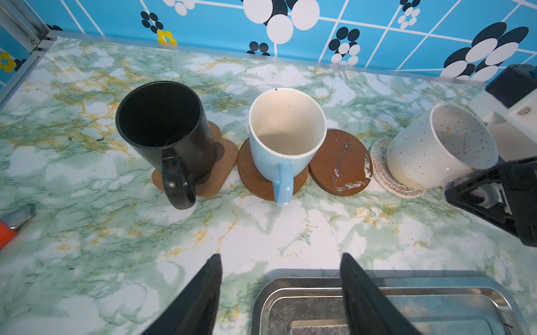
How wide does the hand have to open to take the glossy black handled mug near <162, 127>?
[1] 72 mm [2] 104 mm
1
Is the bare dark-brown disc near <340, 162> or the marbled table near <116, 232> the nearer one?
[1] the marbled table [2] the bare dark-brown disc
1
Depth comparison between the brown paw-shaped cork coaster and the glossy black handled mug near <162, 127>: which is farther?
[1] the glossy black handled mug [2] the brown paw-shaped cork coaster
2
Estimate depth: the brown cork disc near <251, 179>.
[1] 272 mm [2] 175 mm
1
Which object, the whitish lacy disc near <380, 171> or the speckled white mug near <435, 148>, has more distance to the camera?
[1] the whitish lacy disc [2] the speckled white mug
1
